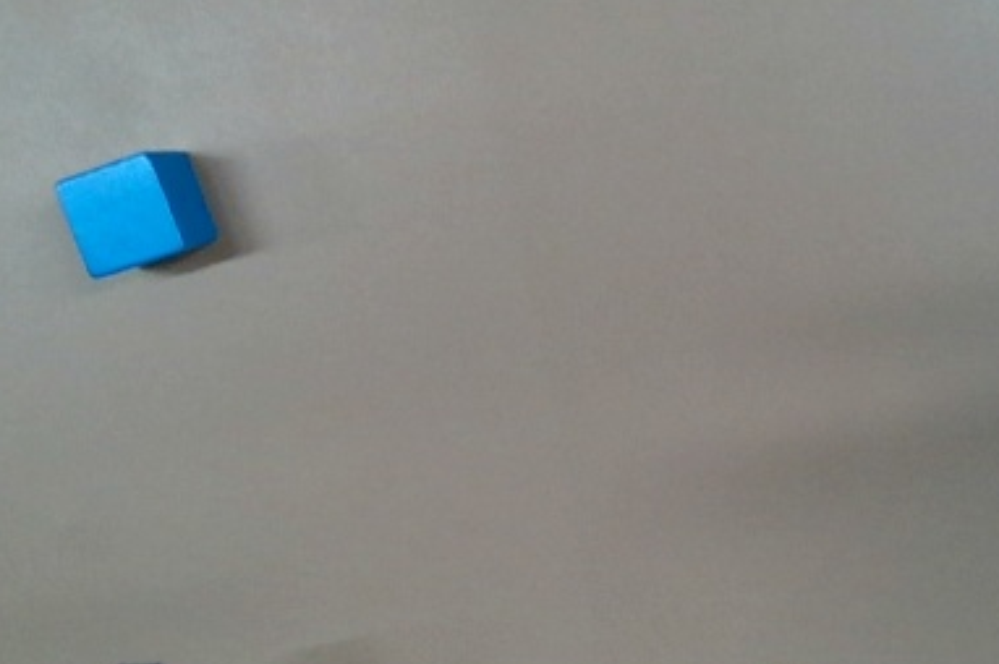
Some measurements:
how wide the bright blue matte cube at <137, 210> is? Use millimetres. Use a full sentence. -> The bright blue matte cube at <137, 210> measures 62 millimeters across.
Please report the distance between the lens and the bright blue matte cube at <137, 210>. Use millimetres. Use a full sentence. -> Looking through the camera, the bright blue matte cube at <137, 210> is about 473 millimeters away.
